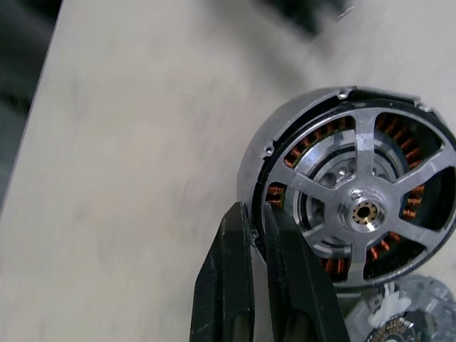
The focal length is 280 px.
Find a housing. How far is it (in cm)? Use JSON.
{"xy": [354, 187], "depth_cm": 9.1}
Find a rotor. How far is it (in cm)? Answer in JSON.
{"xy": [363, 211], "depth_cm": 9.5}
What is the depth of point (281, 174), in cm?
9.3
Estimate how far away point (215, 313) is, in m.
0.060
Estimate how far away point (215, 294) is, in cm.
6.4
